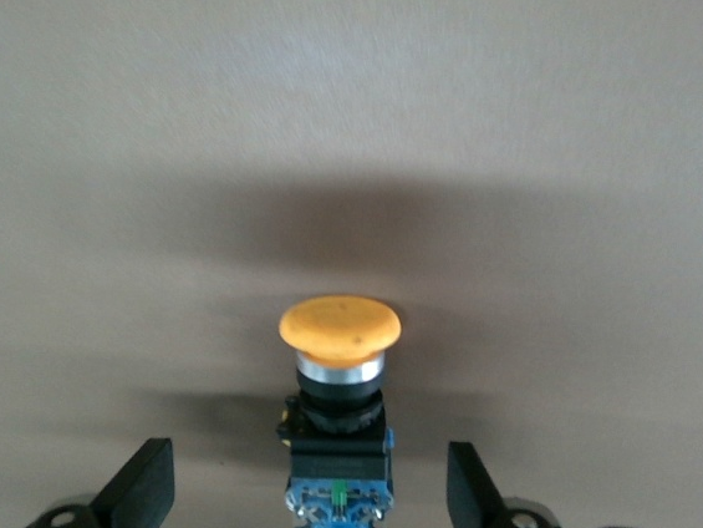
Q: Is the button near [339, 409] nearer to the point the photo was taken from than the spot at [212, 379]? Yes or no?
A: yes
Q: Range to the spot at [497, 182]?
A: It's roughly 16.2 centimetres from the lens.
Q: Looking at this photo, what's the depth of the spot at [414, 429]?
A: Depth: 18.3 centimetres.
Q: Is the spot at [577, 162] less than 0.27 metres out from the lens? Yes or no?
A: yes
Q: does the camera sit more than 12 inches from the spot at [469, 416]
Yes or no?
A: no
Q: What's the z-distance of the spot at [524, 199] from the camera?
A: It's roughly 16.3 centimetres from the lens.
